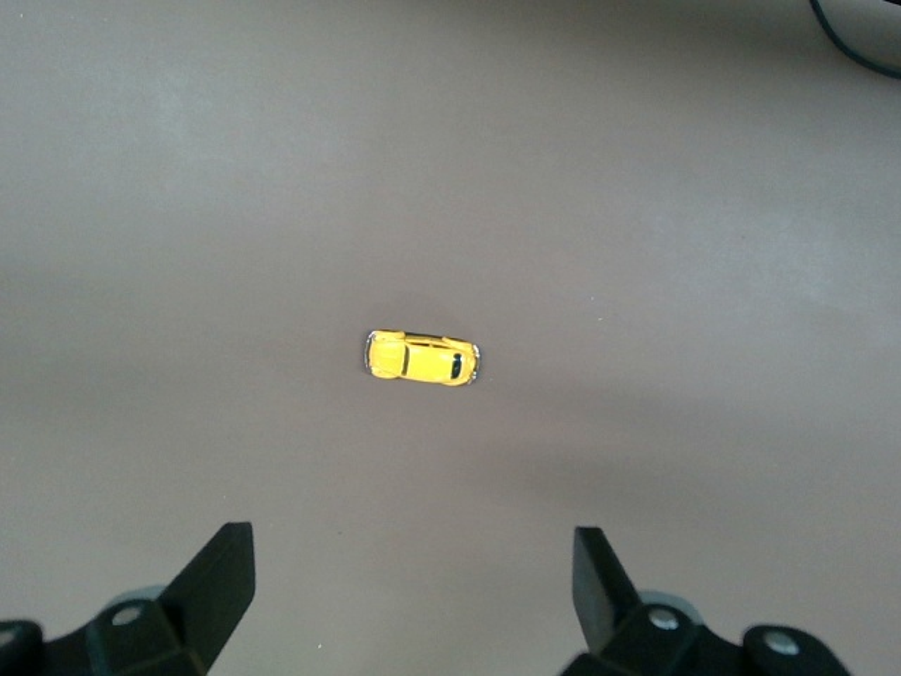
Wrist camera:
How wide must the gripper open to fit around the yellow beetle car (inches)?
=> Looks like 1.8 inches.
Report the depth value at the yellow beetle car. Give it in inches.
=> The yellow beetle car sits about 20.8 inches away.
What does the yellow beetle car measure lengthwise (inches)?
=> 4.5 inches.
